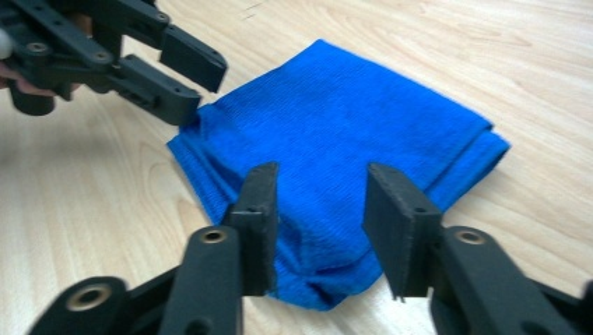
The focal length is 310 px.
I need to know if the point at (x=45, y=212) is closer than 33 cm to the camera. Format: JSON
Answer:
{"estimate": true}
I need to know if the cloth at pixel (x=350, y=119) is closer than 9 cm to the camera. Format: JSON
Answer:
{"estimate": false}
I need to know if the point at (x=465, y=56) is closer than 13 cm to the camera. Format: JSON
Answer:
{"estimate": false}
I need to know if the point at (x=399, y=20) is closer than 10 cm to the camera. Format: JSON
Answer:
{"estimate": false}
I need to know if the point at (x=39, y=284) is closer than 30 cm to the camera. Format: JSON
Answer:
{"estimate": true}
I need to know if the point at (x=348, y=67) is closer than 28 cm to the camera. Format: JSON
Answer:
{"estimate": true}
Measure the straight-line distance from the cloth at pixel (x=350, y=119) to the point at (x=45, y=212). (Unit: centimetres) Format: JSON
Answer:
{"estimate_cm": 21.1}
